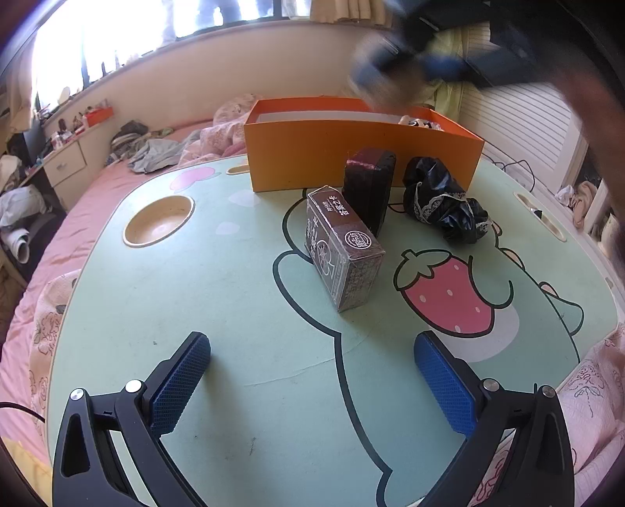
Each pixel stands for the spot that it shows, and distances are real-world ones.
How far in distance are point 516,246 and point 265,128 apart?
0.248m

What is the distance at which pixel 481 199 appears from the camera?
22.2cm

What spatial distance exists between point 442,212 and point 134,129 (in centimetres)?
161.7

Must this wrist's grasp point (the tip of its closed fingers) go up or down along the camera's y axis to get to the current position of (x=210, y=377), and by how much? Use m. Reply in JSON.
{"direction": "down", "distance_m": 0.020}

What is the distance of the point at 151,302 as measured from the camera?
128 millimetres

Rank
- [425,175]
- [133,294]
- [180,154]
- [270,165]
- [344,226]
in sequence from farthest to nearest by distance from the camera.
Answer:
[180,154], [270,165], [425,175], [133,294], [344,226]

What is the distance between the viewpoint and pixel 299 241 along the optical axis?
0.166m

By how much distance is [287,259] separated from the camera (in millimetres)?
155

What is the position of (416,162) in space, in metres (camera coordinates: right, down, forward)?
(0.087, -0.086, 0.175)

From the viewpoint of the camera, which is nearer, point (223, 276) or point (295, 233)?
point (223, 276)

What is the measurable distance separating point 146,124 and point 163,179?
137.7 centimetres

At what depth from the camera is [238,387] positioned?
3.87 inches

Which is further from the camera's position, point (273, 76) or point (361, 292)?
point (273, 76)

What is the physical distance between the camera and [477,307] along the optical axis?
126 millimetres

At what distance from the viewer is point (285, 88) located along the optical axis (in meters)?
1.099

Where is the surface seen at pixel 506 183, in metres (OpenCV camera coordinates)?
(0.298, -0.125, 0.266)

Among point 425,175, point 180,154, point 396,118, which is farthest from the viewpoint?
point 180,154

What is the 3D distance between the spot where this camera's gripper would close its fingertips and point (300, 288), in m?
0.023

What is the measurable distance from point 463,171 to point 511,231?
8.2 centimetres

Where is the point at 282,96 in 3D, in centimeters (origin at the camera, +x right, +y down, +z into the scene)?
(-17.3, -96.5, 113.4)

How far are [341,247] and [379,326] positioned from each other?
49mm

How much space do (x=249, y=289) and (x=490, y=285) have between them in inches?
6.46

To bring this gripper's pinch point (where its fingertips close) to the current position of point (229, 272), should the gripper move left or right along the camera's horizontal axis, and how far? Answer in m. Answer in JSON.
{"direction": "left", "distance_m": 0.053}

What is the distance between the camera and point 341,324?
122mm

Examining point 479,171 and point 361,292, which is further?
point 479,171

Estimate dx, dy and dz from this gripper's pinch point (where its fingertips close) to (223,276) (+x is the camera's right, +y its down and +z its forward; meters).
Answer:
(-0.056, -0.027, 0.014)

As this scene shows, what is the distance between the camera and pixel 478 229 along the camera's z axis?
0.488 feet
